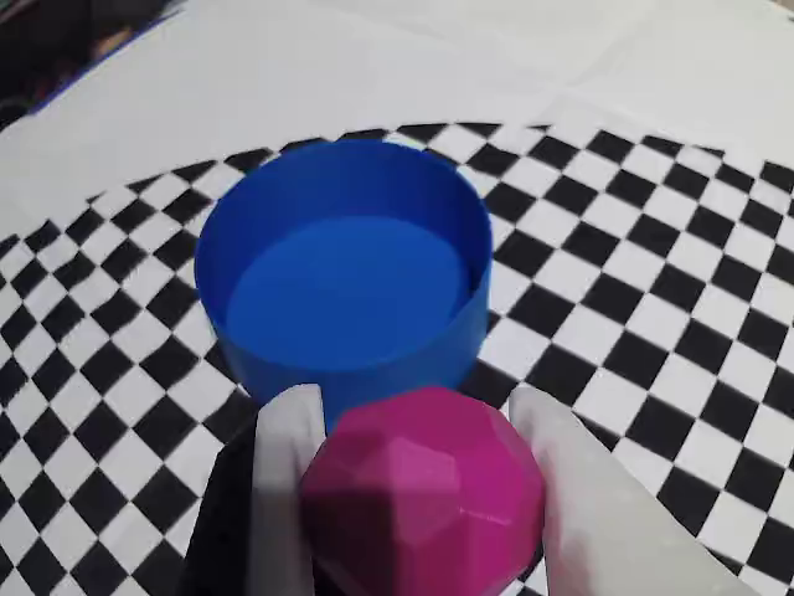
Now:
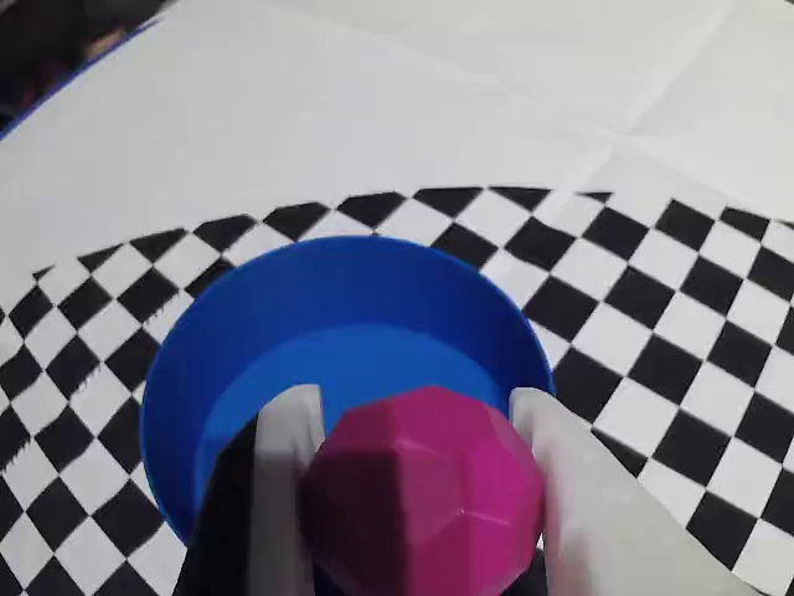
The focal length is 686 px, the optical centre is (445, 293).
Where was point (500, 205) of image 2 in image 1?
[463, 135]
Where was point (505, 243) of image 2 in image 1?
[466, 161]
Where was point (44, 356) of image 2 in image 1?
[98, 257]
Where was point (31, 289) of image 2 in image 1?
[85, 211]
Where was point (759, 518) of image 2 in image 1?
[670, 352]
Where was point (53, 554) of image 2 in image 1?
[101, 399]
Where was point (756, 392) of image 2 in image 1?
[665, 263]
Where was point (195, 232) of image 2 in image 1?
[225, 161]
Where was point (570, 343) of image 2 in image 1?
[514, 226]
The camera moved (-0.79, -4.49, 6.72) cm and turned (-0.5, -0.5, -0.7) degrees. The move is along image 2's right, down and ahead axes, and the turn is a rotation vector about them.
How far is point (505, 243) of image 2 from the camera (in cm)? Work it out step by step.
Same point in image 1: (466, 161)
Lens distortion: small
Without the rotation = (466, 161) rotated by (0.5, 0.5, 0.7) degrees = (474, 155)
Shift in y = 155 - 243 = -88 px
Pixels from centre = 155 - 293 = -138 px
Depth = (focal length * move down - pixels from centre * move ahead) / shift = (686 * (-4.49) - (-138) * 6.72) / (-88) = (-3080.14 - (-927.36)) / (-88) = -2152.78 / (-88) = 24.5 cm
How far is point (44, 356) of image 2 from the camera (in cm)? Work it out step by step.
Same point in image 1: (98, 257)
Lens distortion: too large to triangulate
Estimated depth: about 21.2 cm
